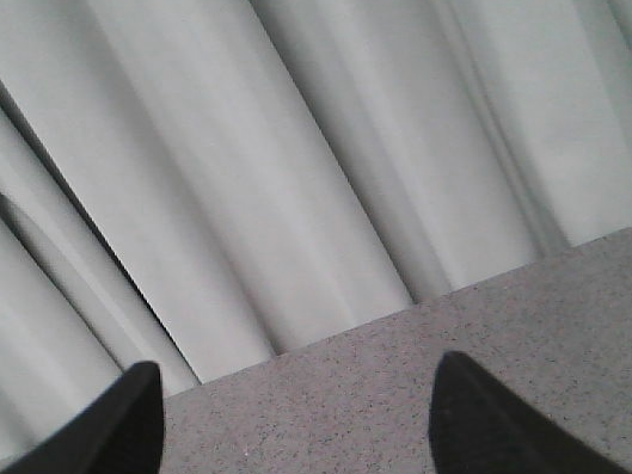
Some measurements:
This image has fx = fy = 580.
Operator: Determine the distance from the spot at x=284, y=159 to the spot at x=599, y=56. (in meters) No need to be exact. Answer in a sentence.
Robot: The Euclidean distance from the spot at x=284, y=159 to the spot at x=599, y=56 measures 0.30 meters.
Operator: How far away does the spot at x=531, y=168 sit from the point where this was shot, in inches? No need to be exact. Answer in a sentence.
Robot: The distance from the camera to the spot at x=531, y=168 is 24 inches.
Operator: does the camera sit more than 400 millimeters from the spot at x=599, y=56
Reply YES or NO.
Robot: YES.
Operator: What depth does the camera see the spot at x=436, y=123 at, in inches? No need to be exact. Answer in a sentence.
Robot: In camera coordinates, the spot at x=436, y=123 has a depth of 22 inches.
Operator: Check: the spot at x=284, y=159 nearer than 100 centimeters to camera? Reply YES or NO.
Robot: YES.
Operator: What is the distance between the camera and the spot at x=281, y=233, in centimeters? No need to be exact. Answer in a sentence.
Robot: From where the picture was taken, the spot at x=281, y=233 is about 64 centimeters away.
